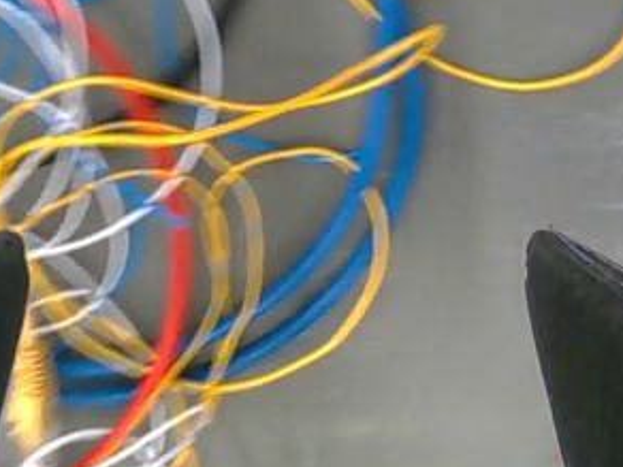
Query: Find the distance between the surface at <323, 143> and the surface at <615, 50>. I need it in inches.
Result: 3.6 inches
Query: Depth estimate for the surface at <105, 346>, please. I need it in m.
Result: 0.282 meters
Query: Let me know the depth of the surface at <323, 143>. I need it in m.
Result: 0.260 meters
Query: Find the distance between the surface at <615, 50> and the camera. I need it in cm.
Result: 23.9 centimeters
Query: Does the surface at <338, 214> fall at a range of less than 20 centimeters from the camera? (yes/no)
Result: No
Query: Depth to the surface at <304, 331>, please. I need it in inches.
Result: 10.7 inches
